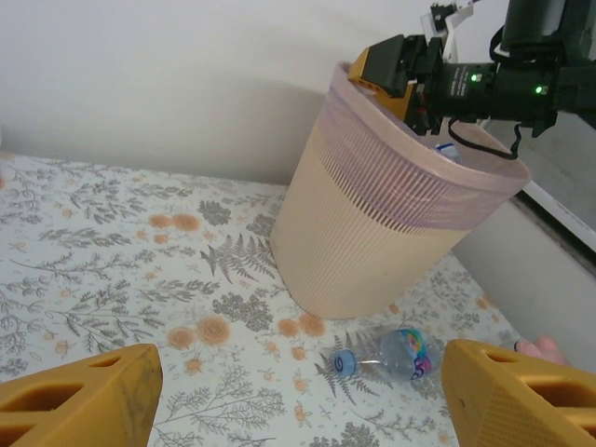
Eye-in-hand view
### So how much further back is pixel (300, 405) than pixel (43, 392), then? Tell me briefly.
14.3 inches behind.

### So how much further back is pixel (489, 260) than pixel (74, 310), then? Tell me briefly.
20.5 inches behind.

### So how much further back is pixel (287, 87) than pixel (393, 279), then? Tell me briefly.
6.8 inches behind.

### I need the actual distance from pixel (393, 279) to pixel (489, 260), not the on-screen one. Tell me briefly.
approx 21.9 inches

